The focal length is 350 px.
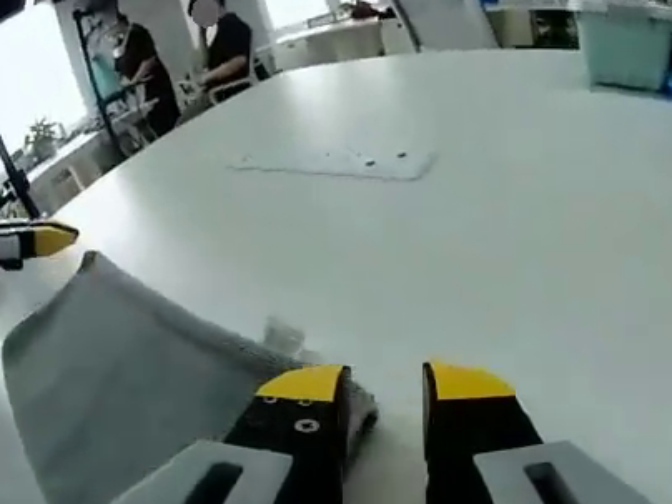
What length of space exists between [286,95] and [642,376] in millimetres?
788

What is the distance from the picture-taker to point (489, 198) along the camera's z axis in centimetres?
25.3

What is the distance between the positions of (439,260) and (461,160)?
0.448 feet

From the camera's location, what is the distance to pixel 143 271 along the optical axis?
12.25 inches

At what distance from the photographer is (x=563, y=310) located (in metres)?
0.160

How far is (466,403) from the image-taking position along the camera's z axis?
0.270ft

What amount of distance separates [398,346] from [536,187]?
174mm

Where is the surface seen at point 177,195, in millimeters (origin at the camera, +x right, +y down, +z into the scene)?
(-216, -70, 437)

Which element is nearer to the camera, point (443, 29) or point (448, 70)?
point (448, 70)

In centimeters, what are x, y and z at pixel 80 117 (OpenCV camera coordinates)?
(-322.5, -149.0, 326.1)

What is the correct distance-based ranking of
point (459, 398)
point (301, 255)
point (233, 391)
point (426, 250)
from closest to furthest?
point (459, 398), point (233, 391), point (426, 250), point (301, 255)

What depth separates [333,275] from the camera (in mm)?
238

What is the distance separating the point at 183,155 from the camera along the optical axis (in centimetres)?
58.4

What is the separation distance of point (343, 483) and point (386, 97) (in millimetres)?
532

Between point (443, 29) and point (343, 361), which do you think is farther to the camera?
point (443, 29)

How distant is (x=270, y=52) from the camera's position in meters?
3.056

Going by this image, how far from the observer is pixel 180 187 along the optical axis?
0.462 metres

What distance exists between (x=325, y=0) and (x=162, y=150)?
579.7 cm

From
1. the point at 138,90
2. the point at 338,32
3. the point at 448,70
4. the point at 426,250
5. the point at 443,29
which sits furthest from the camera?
the point at 338,32

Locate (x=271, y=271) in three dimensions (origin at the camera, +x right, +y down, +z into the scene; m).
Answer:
(-0.048, 0.015, 0.261)

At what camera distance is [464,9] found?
739 millimetres

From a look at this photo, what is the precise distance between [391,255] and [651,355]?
6.92 inches

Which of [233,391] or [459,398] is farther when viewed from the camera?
[233,391]
